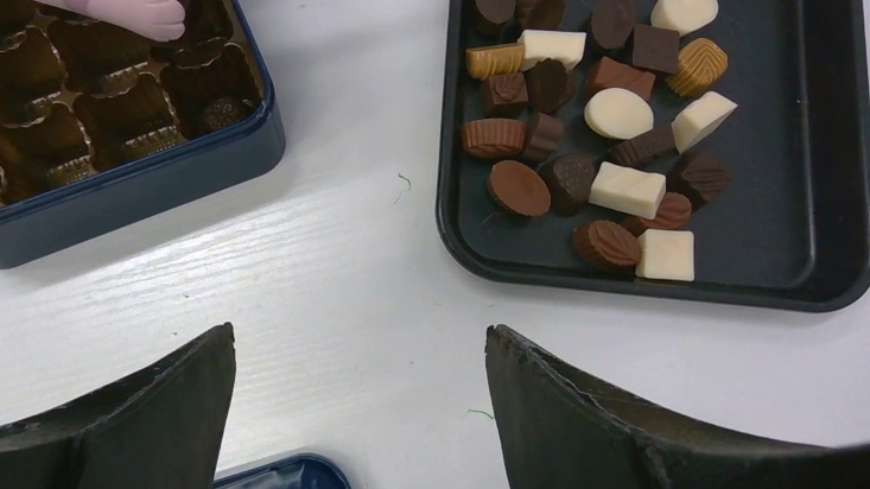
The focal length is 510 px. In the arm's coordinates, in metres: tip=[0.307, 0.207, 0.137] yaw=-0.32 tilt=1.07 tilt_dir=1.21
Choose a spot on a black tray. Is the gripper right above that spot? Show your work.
Black tray: at (780, 230)
Going straight down, the gripper lands at: (345, 351)
Error right in the image ≈ 0.254 m
Error up in the image ≈ 0.069 m
Image right, in the arm's axes = (cos(yaw), sin(yaw)) = (cos(-0.32), sin(-0.32)) = (0.949, -0.315)
Image up, in the arm's axes = (-sin(yaw), cos(yaw)) = (0.315, 0.949)
Move = error right × image right + error up × image up = 0.254 × (0.949, -0.315) + 0.069 × (0.315, 0.949) = (0.263, -0.015) m
Goal = tip + move = (0.307, 0.207) + (0.263, -0.015) = (0.570, 0.192) m
Distance to move = √(0.263² + (-0.015)²) = 0.263 m
Lined up (within 0.02 m)? 0.263 ≥ 0.02, so no
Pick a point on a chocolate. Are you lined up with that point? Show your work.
Chocolate: at (519, 189)
Going straight down, the gripper lands at: (345, 351)
Error right in the image ≈ 0.092 m
Error up in the image ≈ 0.086 m
Image right, in the arm's axes = (cos(yaw), sin(yaw)) = (cos(-0.32), sin(-0.32)) = (0.949, -0.315)
Image up, in the arm's axes = (-sin(yaw), cos(yaw)) = (0.315, 0.949)
Move = error right × image right + error up × image up = 0.092 × (0.949, -0.315) + 0.086 × (0.315, 0.949) = (0.114, 0.053) m
Goal = tip + move = (0.307, 0.207) + (0.114, 0.053) = (0.421, 0.260) m
Distance to move = √(0.114² + 0.053²) = 0.126 m
Lined up (within 0.02 m)? 0.126 ≥ 0.02, so no
